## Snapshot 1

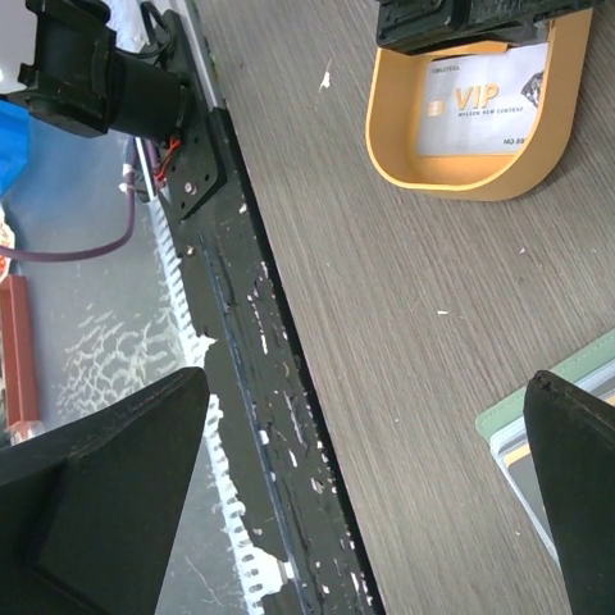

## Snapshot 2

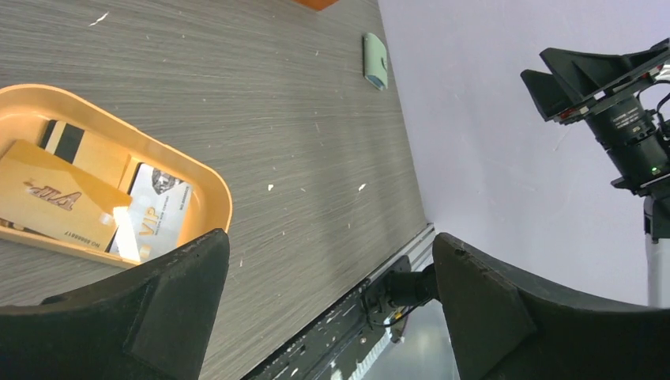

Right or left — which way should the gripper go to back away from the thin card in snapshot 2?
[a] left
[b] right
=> b
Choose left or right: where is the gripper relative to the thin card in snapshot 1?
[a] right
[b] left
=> b
